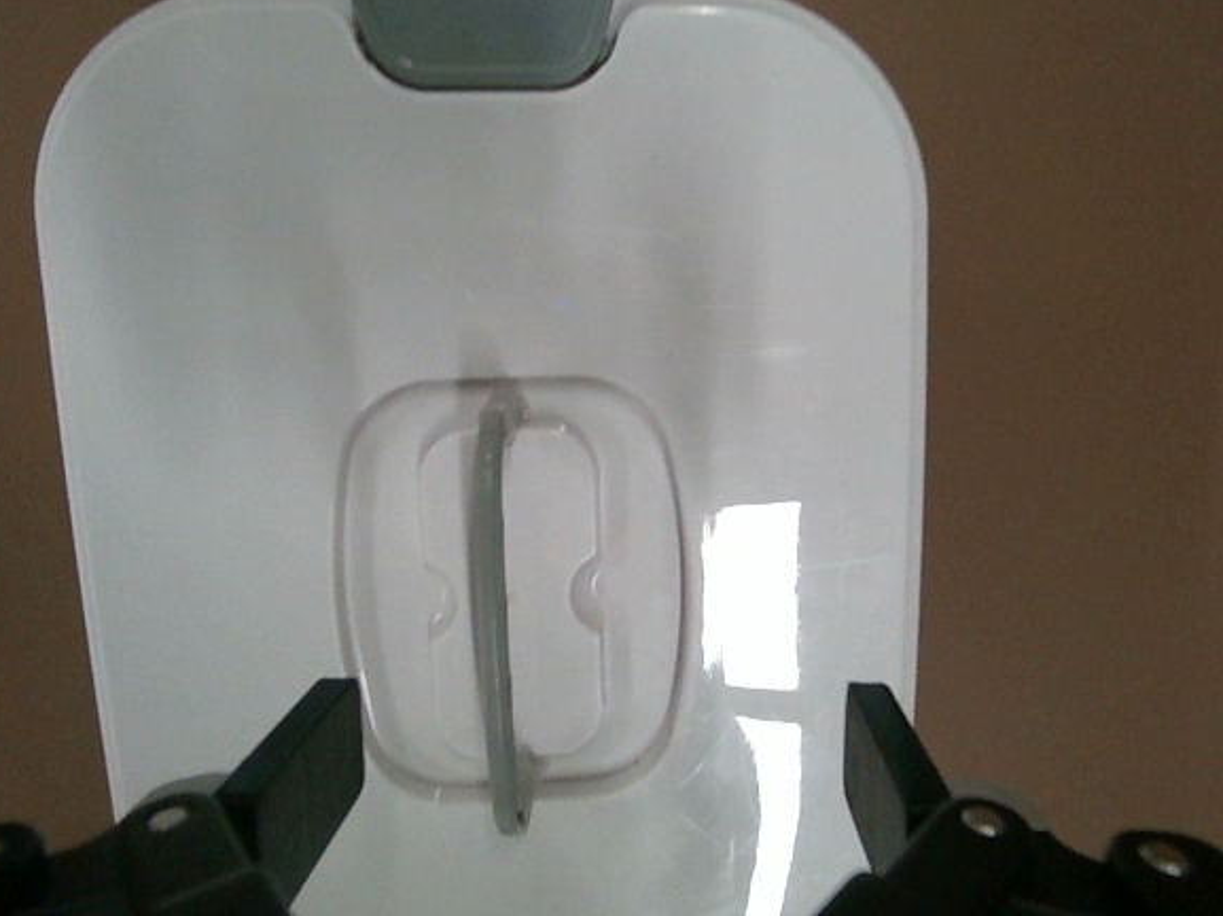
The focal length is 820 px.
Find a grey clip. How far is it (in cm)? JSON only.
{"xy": [439, 24], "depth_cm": 19.9}
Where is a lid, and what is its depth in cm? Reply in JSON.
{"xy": [501, 406], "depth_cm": 22.4}
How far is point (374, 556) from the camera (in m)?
0.230
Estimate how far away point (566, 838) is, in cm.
24.6
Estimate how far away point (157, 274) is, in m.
0.209
